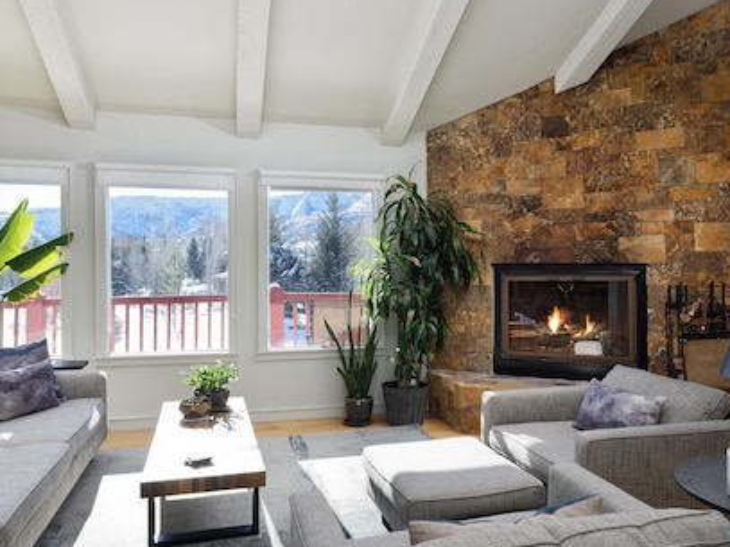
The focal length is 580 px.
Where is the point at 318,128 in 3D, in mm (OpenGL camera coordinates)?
(-405, 1267, -5038)

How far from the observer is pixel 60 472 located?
8.80 feet

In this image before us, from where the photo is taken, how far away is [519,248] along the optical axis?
4.79 metres

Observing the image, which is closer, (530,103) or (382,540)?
(382,540)

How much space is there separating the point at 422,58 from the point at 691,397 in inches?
109

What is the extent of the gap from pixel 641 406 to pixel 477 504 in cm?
110

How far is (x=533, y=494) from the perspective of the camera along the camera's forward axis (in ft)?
7.67

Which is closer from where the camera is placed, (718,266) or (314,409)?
(718,266)

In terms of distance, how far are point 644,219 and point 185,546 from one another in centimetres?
371

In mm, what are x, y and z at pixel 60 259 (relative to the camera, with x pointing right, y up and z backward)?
(-2411, 113, -4594)

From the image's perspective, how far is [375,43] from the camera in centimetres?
418

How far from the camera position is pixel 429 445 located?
112 inches

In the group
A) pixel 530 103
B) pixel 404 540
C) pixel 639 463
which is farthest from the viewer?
pixel 530 103

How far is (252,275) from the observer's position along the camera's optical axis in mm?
4909

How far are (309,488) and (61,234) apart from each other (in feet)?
9.59

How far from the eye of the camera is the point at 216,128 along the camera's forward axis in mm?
4859

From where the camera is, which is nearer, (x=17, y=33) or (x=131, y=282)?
(x=17, y=33)

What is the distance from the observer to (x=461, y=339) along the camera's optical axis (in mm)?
4986

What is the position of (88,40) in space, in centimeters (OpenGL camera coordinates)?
(-188, 159, -396)

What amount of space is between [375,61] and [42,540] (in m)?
3.67

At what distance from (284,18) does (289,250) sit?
1.91m

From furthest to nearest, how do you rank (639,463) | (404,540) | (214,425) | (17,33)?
(17,33)
(214,425)
(639,463)
(404,540)

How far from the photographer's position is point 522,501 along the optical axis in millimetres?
2320
